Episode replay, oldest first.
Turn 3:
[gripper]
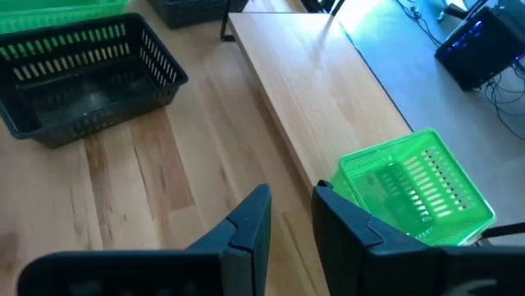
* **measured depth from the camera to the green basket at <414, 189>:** 13.1in
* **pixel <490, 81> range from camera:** 102.1in
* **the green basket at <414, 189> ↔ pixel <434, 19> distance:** 134.2in
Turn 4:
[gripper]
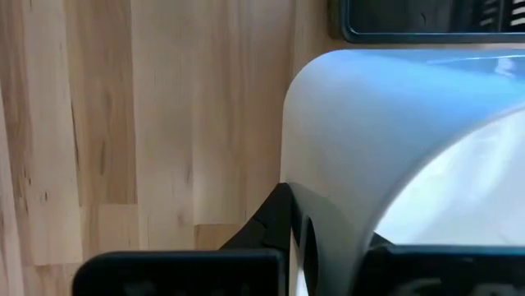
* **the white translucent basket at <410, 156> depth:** 2.2in
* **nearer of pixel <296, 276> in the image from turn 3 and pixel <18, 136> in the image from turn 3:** pixel <18, 136> in the image from turn 3
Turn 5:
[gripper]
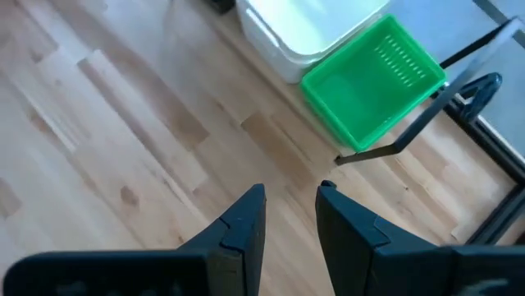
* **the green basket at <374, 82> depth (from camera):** 15.4in
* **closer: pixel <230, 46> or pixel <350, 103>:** pixel <350, 103>
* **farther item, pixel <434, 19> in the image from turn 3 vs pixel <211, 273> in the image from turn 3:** pixel <434, 19> in the image from turn 3
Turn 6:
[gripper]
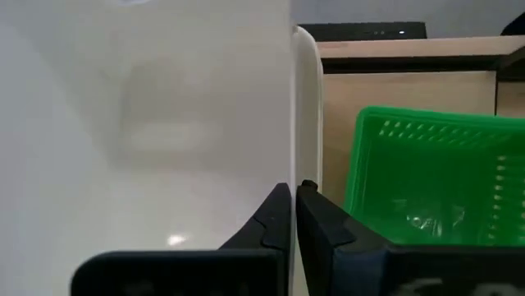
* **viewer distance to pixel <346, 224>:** 2.8in
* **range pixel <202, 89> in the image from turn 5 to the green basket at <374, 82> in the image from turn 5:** 10.4in
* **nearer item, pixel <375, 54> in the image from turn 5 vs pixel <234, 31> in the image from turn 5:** pixel <375, 54> in the image from turn 5
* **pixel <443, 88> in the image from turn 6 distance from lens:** 9.2in
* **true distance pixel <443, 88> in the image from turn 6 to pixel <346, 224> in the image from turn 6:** 8.8in
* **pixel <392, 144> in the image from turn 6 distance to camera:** 8.6in
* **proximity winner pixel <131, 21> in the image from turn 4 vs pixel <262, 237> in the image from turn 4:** pixel <262, 237> in the image from turn 4
